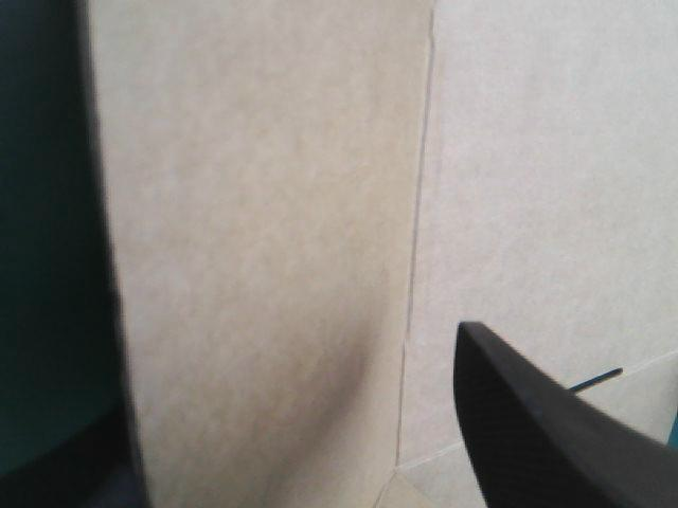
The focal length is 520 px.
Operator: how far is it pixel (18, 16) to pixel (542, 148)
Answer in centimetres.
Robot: 14.9 centimeters
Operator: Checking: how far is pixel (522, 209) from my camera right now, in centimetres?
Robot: 17.9 centimeters
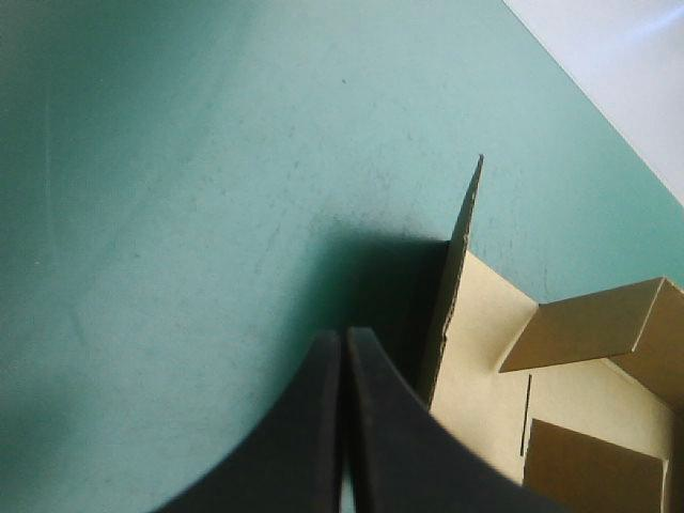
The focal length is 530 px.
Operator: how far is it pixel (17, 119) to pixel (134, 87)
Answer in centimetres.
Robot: 5.7 centimeters
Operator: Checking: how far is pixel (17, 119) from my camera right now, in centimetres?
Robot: 23.5 centimeters
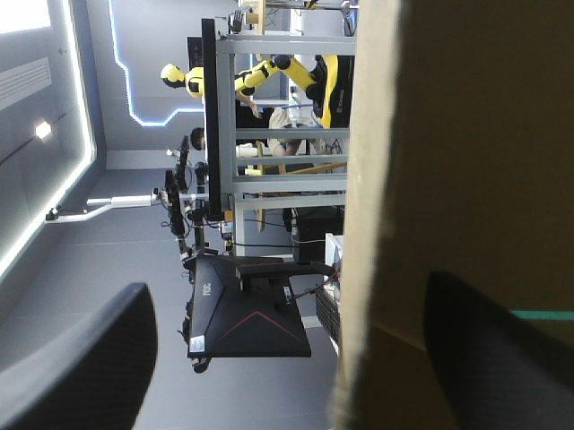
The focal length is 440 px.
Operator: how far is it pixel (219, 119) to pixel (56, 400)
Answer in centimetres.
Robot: 177.8 centimeters
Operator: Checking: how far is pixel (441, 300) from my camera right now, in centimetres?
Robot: 10.6 centimeters
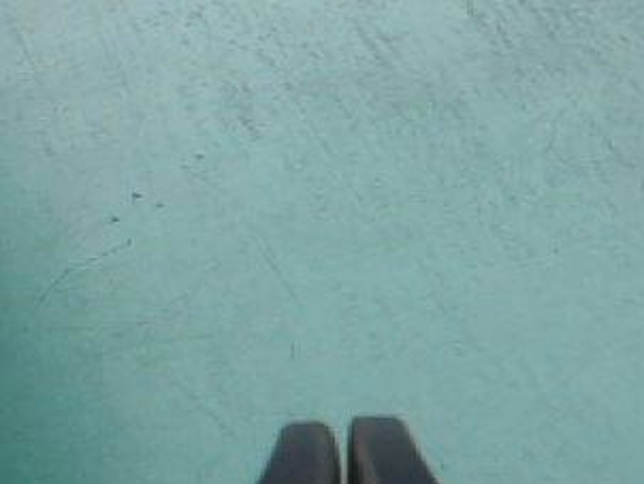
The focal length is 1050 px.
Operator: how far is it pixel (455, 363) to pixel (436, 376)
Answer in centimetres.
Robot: 0.8 centimeters
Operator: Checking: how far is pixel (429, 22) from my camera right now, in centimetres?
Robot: 45.6 centimeters
